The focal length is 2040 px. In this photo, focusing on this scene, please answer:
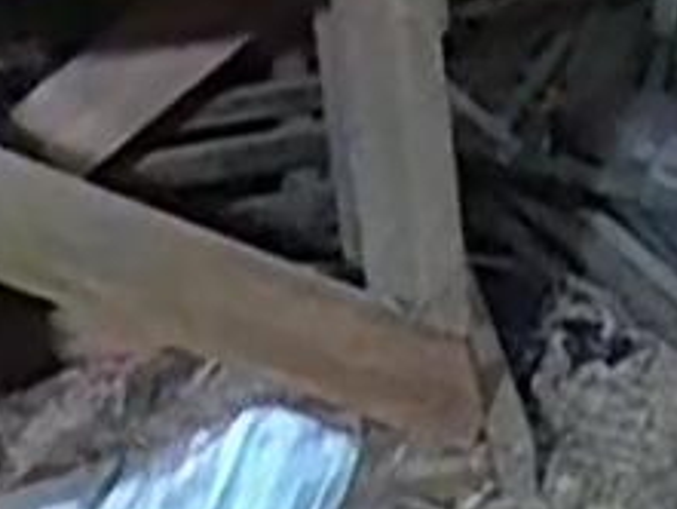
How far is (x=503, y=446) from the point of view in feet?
3.280

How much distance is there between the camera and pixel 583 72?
1523 millimetres

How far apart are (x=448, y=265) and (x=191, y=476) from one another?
657 mm

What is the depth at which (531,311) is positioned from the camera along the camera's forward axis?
1146 mm

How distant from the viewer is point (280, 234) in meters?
1.246

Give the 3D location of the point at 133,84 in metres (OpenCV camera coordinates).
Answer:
(-0.112, -0.093, 1.130)

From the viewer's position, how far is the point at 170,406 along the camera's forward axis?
3.788 ft

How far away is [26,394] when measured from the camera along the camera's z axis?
120.7cm

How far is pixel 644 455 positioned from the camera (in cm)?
103.2

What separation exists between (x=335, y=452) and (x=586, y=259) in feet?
2.980

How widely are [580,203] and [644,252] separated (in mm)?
85

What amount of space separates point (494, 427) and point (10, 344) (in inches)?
13.30

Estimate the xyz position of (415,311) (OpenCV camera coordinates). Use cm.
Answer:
(3.7, 2.7, 98.1)

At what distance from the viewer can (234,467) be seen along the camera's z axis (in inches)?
12.14

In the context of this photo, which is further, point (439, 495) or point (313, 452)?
point (439, 495)

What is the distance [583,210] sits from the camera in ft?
4.078

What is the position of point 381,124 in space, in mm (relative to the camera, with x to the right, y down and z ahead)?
(20, -60, 942)

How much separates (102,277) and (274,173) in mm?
275

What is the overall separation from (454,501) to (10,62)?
2.131ft
